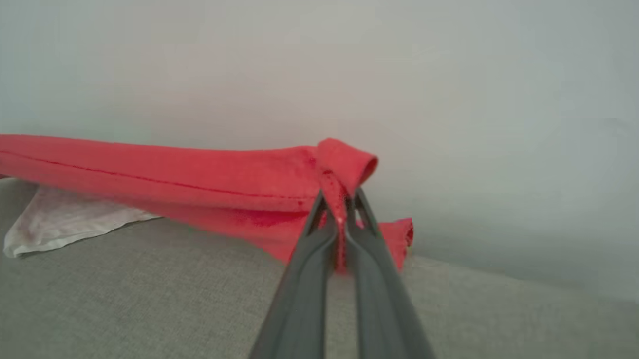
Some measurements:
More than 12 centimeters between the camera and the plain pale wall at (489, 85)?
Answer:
yes
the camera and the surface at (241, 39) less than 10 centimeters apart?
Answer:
no
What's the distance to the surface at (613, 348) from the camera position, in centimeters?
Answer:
I'd say 18.3 centimeters.
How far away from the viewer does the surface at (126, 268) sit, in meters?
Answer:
About 0.237 meters from the camera.
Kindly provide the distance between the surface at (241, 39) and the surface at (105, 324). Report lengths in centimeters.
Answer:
Estimated: 26.1 centimeters.
